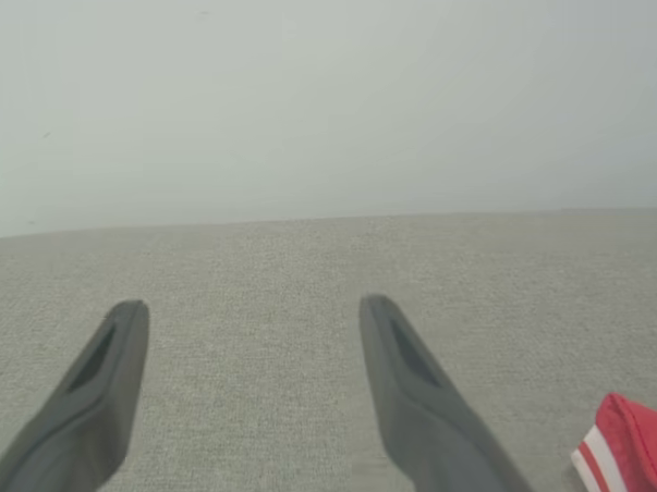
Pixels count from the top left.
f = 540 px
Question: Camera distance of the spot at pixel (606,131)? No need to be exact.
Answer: roughly 64 centimeters

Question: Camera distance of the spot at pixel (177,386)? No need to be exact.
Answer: roughly 28 centimeters

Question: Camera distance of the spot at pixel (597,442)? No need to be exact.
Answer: roughly 22 centimeters

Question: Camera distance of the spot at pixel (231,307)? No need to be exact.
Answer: roughly 34 centimeters

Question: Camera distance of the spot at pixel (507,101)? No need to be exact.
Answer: roughly 62 centimeters

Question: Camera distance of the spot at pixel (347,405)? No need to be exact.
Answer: roughly 26 centimeters

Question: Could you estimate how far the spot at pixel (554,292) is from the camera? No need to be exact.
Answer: roughly 35 centimeters

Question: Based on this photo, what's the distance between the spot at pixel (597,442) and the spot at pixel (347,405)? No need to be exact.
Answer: roughly 11 centimeters

